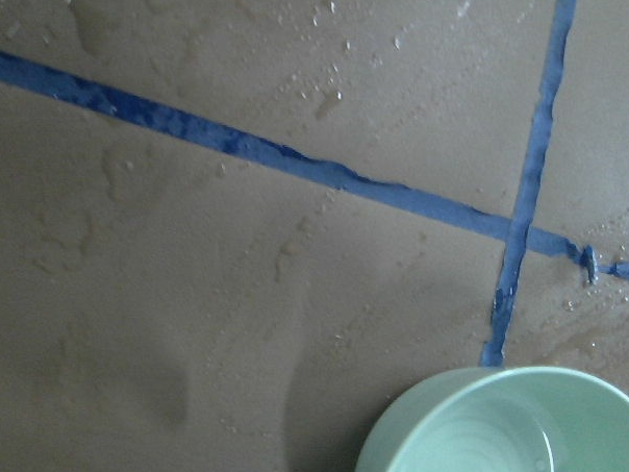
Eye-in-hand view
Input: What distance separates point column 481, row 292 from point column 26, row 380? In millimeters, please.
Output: 175 mm
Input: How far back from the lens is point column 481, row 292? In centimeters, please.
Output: 20 cm
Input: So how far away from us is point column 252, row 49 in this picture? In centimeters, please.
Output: 18 cm
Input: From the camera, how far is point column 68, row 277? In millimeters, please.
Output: 168 mm
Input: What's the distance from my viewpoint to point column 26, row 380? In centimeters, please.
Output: 16 cm
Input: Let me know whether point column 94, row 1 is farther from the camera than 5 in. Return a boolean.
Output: true
